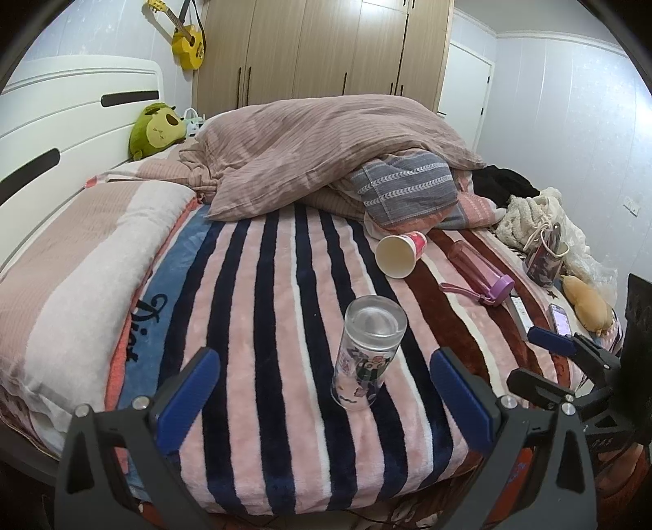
pixel <494, 102> camera distance	197.3 cm
sensor-to-striped plush blanket at <261, 310> distance	37.3 cm
farther of pixel <458, 92> and pixel <232, 455>	pixel <458, 92>
excess range of pixel <503, 196> relative to pixel <250, 389>	49.1 cm
pixel <313, 239> observed depth	55.4 cm
viewer distance to pixel <192, 436>	21.4 cm
